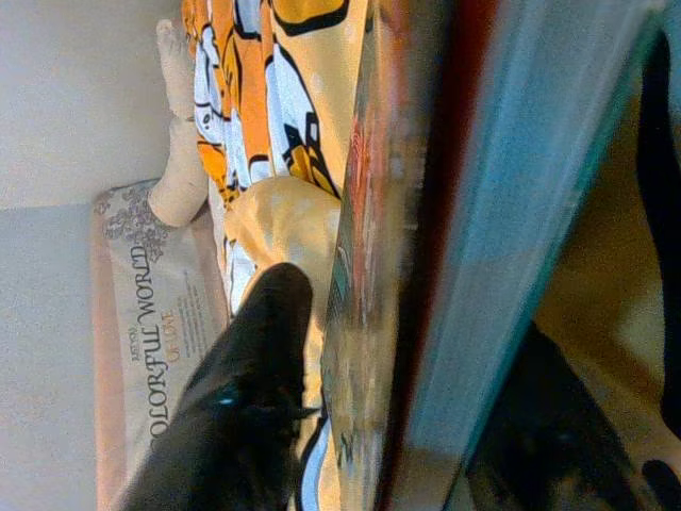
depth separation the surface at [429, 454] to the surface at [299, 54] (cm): 13.3
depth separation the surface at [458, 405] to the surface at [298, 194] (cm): 14.0
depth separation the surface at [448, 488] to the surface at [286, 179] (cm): 15.6
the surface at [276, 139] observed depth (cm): 25.2
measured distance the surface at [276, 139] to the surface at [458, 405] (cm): 21.8
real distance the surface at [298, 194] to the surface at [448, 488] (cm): 15.4
